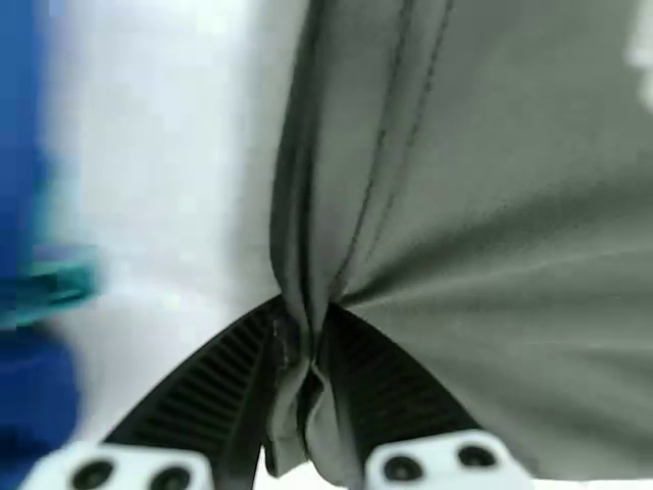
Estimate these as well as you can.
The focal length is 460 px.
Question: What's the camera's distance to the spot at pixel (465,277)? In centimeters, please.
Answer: 13.8 centimeters

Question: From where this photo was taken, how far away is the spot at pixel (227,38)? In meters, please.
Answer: 0.096 meters

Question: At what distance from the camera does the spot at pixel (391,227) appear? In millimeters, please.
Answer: 131 millimeters

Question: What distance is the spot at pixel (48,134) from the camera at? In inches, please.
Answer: 4.0 inches

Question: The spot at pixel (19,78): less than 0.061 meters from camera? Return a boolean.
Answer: False

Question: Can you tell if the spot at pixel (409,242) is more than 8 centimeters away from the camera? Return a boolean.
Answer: True

